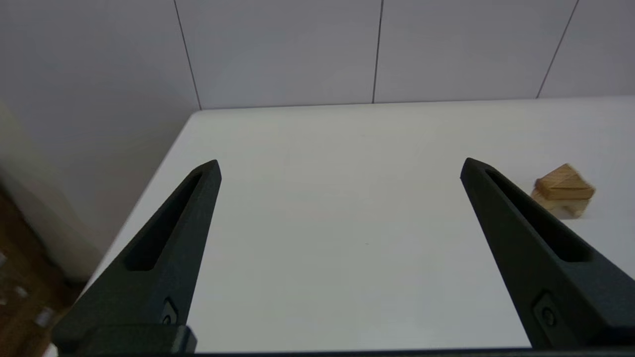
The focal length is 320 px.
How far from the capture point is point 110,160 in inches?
30.95

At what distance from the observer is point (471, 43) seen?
27.01 inches

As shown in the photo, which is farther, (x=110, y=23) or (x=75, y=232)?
(x=75, y=232)

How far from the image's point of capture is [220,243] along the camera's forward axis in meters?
0.403

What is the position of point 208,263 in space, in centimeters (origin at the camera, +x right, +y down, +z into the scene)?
(-13.4, 9.5, 37.7)

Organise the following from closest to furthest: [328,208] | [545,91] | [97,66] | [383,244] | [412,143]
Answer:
1. [383,244]
2. [328,208]
3. [412,143]
4. [97,66]
5. [545,91]

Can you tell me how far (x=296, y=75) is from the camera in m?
0.698

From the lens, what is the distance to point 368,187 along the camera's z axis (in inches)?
19.46

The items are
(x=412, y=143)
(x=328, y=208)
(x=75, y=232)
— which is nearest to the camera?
(x=328, y=208)

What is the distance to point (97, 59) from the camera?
64.3 centimetres

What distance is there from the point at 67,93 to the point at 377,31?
0.673m

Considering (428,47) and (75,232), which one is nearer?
(428,47)

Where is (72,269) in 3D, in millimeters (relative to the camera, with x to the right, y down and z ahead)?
(-867, 299, 1097)

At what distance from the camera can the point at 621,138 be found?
62.3 centimetres

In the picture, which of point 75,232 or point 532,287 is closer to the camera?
point 532,287

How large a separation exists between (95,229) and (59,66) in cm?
47.8

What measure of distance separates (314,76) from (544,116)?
51.4 cm

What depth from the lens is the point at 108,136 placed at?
745 millimetres

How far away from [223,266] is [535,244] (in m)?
0.347

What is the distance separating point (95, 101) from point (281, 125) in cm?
41.7

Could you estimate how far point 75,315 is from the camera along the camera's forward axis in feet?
0.204

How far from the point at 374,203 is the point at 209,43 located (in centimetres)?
47.1

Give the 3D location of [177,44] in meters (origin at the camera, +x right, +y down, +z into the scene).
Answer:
(-0.291, -0.279, 0.640)
